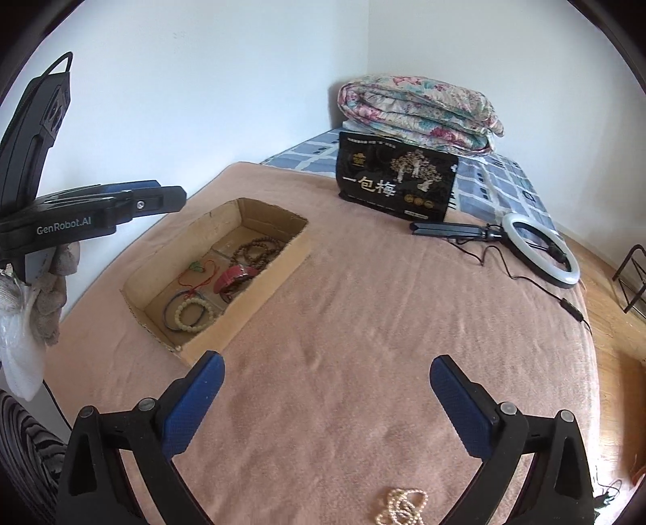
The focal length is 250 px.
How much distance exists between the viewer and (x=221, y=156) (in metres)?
0.59

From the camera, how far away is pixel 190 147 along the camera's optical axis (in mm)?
487

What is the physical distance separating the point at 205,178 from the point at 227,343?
19.62 inches

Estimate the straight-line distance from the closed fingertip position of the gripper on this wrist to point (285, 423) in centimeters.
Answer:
14.9

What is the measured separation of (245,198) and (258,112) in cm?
45.6

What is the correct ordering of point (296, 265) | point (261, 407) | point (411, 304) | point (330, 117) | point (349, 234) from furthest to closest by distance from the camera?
point (330, 117)
point (349, 234)
point (296, 265)
point (411, 304)
point (261, 407)

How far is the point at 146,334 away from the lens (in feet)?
0.94

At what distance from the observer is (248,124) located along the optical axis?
620mm

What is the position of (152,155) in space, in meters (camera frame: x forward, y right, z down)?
(0.402, -0.385, -0.279)

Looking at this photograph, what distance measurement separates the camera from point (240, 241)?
0.41 metres

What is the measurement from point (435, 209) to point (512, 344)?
0.898 ft

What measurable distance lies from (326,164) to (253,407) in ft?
2.14

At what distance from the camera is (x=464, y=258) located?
15.60 inches

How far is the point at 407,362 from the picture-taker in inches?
10.57

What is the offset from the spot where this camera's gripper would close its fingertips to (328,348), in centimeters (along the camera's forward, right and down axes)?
(15.3, 0.3, 4.2)

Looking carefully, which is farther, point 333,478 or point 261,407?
point 261,407

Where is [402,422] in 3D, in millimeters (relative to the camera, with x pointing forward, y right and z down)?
(221, 81, 148)

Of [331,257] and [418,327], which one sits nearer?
[418,327]

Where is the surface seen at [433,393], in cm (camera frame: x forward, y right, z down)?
(24.0, 12.2, 12.7)

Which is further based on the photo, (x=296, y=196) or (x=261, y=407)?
(x=296, y=196)

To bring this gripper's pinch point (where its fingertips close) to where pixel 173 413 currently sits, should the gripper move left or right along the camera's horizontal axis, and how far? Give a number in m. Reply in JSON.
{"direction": "left", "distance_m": 0.051}

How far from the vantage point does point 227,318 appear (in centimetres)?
25.4

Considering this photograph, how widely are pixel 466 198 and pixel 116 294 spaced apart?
841 mm

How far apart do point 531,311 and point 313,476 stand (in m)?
0.41

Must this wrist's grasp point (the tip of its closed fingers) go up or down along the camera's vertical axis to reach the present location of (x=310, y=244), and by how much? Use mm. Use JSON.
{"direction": "up", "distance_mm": 92}

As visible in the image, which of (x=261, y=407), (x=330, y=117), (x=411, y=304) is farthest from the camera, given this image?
(x=330, y=117)

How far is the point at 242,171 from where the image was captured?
1.981 ft
